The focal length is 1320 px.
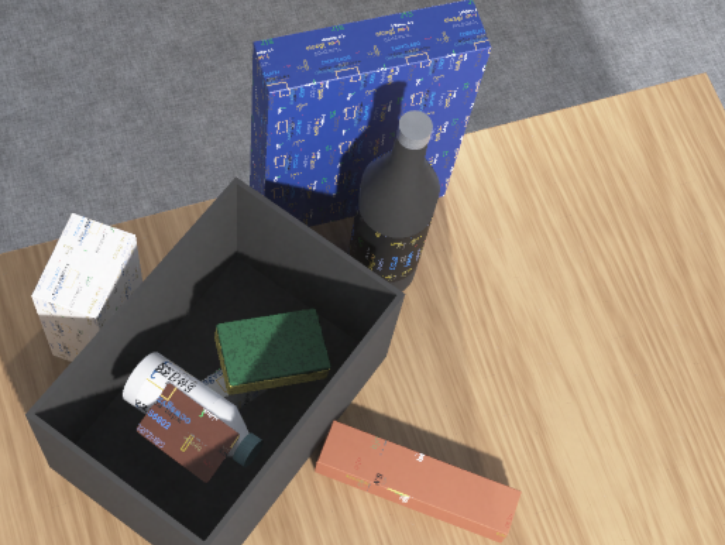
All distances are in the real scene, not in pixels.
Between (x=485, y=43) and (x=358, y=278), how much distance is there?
0.25m

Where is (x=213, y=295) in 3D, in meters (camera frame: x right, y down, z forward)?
(-0.158, 0.025, 1.398)

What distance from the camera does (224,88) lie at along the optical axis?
2.44 meters

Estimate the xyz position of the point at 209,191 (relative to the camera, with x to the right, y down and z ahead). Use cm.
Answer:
(-27.2, -14.4, 234.9)

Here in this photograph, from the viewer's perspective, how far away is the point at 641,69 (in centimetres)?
253.6

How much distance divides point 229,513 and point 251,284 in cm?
33.3

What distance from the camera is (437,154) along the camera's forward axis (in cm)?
137.3

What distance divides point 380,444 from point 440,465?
0.06 metres

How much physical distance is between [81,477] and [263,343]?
0.696 feet

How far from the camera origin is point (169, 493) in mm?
1309

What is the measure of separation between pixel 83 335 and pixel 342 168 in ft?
1.00

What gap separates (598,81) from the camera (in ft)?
8.26

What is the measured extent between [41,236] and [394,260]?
3.682 ft

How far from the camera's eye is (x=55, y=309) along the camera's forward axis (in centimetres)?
122.8

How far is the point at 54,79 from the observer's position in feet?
7.91

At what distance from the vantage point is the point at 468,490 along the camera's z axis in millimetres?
1300

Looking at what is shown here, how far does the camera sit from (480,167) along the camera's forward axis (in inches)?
58.80

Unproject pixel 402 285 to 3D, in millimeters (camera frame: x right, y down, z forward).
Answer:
(43, 14, 1404)
